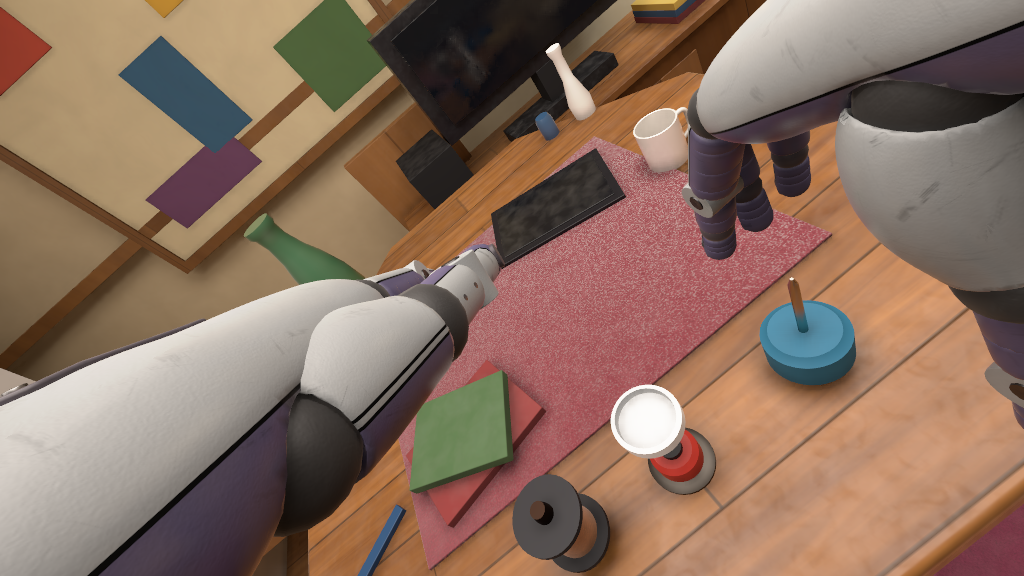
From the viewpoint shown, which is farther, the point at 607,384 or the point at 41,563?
the point at 607,384

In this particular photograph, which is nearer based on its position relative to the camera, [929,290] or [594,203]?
[929,290]

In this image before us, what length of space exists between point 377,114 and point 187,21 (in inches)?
32.93

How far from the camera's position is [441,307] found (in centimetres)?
11.5

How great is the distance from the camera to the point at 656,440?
534mm

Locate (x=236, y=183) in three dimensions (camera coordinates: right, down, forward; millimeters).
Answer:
(-1344, -510, 2143)

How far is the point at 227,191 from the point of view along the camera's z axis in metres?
2.145

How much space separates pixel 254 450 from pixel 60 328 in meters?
3.192

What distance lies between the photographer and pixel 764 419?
0.617m

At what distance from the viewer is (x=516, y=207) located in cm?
127.1

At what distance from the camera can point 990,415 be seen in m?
0.496

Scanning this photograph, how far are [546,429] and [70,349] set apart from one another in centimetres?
286.4

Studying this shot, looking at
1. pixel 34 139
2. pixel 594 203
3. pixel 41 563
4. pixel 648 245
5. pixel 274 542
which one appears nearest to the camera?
pixel 41 563

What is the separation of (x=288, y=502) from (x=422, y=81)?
1841 mm

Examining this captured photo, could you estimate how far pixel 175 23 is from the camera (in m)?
1.789

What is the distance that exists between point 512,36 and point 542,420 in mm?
1542

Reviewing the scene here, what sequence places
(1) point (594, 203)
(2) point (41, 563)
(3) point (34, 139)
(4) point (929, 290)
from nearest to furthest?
(2) point (41, 563), (4) point (929, 290), (1) point (594, 203), (3) point (34, 139)

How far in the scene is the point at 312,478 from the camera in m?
0.071

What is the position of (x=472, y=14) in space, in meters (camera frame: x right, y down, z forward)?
(-0.147, -1.020, 1.639)

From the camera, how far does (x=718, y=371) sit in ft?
2.271

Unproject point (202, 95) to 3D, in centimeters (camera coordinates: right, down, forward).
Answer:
(-135.9, -84.5, 192.9)

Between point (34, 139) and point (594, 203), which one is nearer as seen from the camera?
point (594, 203)

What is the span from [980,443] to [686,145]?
2.407ft
